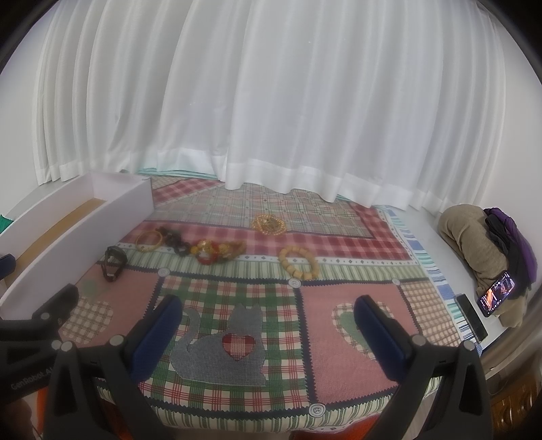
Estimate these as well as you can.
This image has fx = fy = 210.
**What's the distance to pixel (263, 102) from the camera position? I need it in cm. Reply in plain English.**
54.9 centimeters, roughly.

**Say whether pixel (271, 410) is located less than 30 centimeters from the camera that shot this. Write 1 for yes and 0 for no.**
1

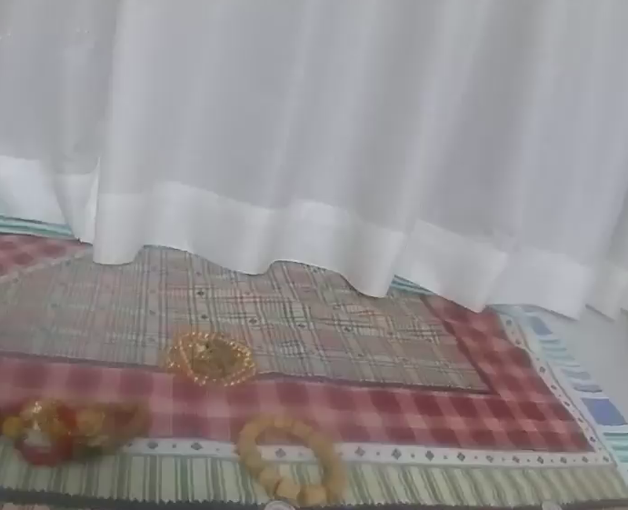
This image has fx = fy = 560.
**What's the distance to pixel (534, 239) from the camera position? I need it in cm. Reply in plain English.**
78.7 centimeters, roughly.

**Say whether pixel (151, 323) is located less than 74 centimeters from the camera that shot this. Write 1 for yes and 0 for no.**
1

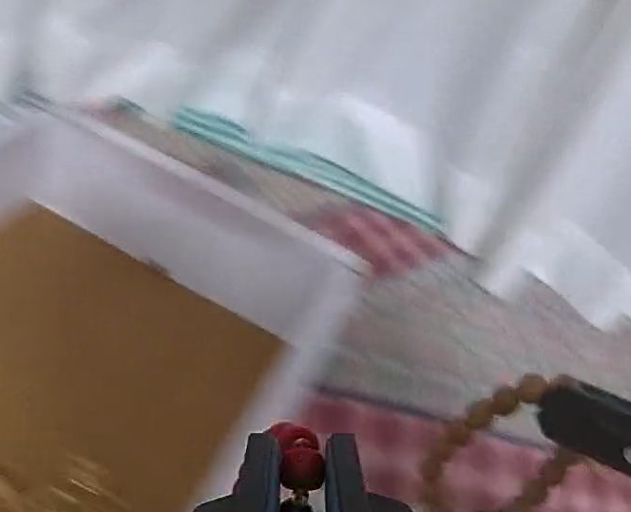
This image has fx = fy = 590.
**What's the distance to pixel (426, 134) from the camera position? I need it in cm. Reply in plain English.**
67.8 centimeters, roughly.

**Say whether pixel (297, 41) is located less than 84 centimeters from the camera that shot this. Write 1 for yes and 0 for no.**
1

